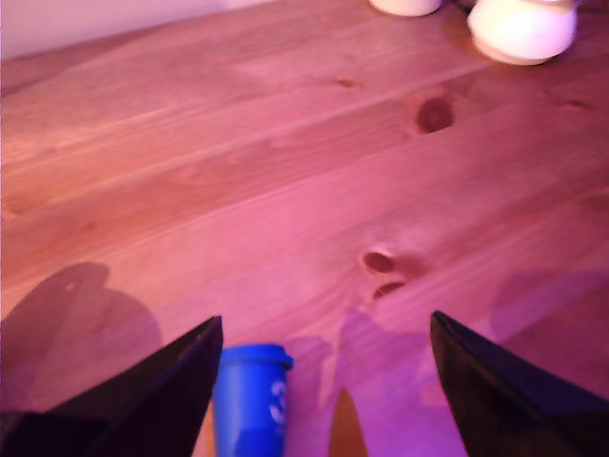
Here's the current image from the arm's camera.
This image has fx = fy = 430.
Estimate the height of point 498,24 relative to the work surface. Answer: 3.1 cm
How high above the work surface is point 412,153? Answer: 0.0 cm
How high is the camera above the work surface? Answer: 19.6 cm
